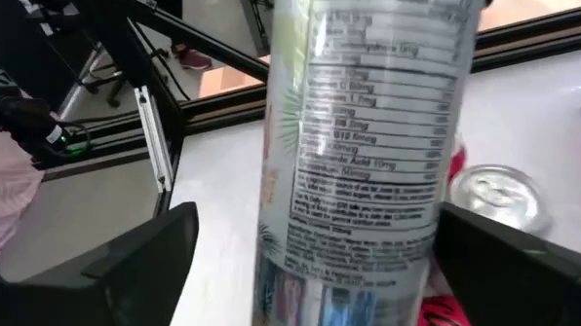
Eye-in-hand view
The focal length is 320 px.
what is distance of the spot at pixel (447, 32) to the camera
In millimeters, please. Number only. 73
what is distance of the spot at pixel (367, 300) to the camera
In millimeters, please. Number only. 82
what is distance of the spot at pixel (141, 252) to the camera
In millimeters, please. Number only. 71
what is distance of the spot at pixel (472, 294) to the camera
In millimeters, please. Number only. 85
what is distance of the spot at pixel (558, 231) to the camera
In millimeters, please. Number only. 291
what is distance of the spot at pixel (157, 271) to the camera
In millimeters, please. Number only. 78
